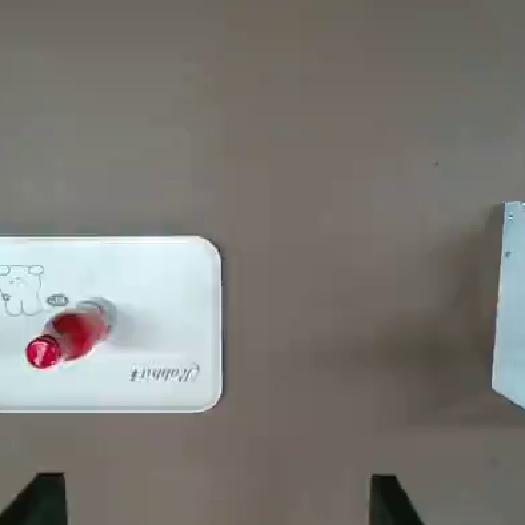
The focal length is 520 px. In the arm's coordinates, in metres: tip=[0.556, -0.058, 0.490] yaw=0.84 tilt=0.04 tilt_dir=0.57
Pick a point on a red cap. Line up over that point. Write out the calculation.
Red cap: at (43, 351)
Spot straight below the gripper: (235, 302)
Error right in the image ≈ -0.170 m
Error up in the image ≈ -0.023 m
Image right, in the arm's axes = (cos(yaw), sin(yaw)) = (cos(0.84), sin(0.84)) = (0.667, 0.745)
Image up, in the arm's axes = (-sin(yaw), cos(yaw)) = (-0.745, 0.667)
Move = error right × image right + error up × image up = -0.170 × (0.667, 0.745) + (-0.023) × (-0.745, 0.667) = (-0.096, -0.142) m
New position = tip + move = (0.556, -0.058) + (-0.096, -0.142) = (0.460, -0.200) m
Length of the move = √((-0.096)² + (-0.142)²) = 0.171 m
Already lined up (within 0.02 m)? 0.171 ≥ 0.02, so no
